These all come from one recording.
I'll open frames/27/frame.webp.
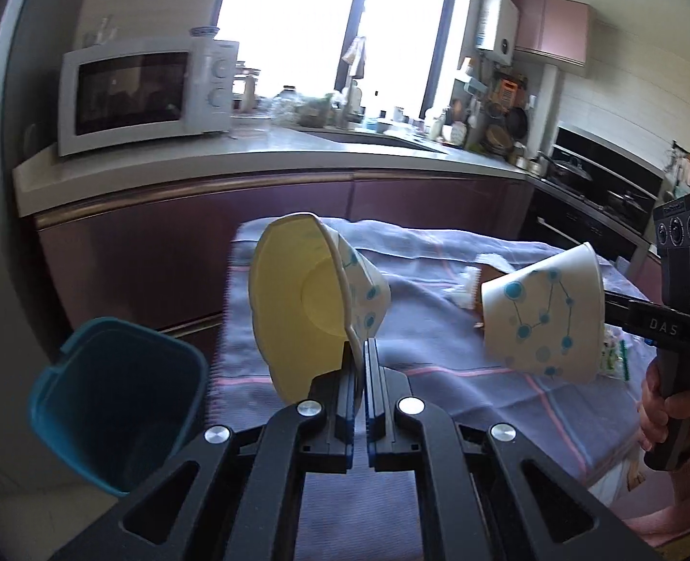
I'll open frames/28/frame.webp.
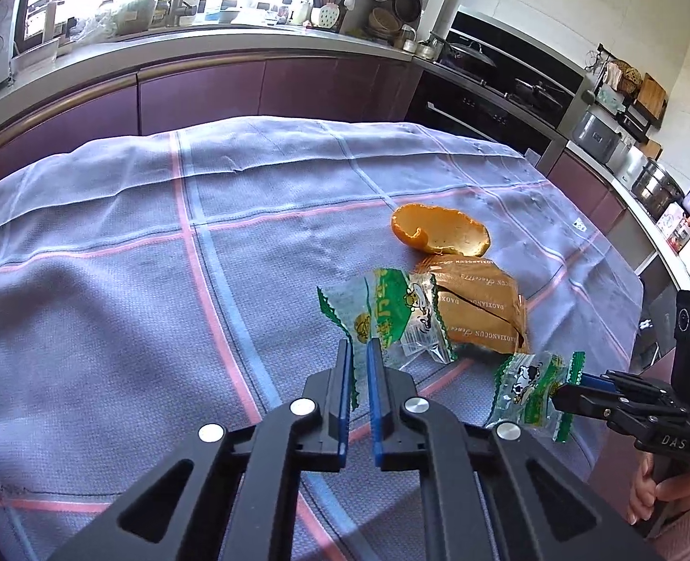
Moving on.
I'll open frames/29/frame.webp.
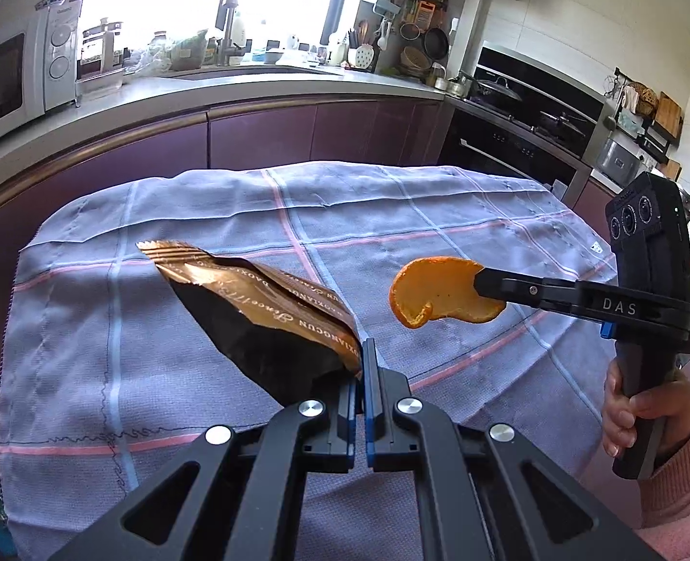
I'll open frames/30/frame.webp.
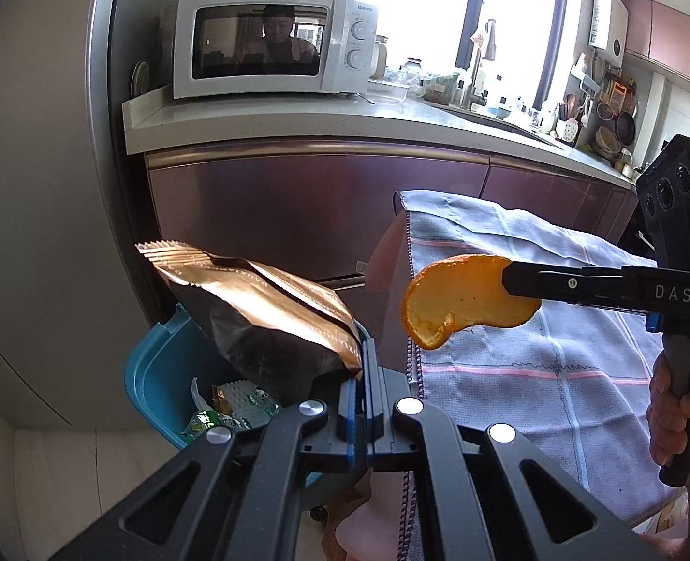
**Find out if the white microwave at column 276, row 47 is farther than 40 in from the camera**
No.

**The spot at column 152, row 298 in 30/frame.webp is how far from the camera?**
18.9 in.

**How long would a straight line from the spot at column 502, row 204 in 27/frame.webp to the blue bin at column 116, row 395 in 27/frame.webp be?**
70.0 in.

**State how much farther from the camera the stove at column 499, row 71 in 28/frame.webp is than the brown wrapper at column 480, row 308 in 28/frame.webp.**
41.6 in.

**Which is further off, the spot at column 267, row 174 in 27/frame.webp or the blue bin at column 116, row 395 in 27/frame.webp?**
The spot at column 267, row 174 in 27/frame.webp.

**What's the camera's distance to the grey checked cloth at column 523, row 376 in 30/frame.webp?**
7.5 in.

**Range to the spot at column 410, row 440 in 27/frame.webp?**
2.7 in.

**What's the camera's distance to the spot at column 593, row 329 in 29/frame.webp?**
10.1 in.

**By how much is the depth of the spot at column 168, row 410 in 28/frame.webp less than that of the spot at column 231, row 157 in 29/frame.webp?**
19.1 in.

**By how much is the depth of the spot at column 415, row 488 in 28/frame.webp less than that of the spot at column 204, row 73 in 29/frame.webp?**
24.9 in.

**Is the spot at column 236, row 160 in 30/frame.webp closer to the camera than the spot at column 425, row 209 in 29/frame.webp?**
No.

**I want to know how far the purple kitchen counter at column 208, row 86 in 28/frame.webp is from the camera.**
18.7 in.

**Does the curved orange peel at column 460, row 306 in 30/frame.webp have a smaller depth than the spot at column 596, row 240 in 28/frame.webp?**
Yes.

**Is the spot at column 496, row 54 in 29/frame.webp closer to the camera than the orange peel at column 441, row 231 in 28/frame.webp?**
No.

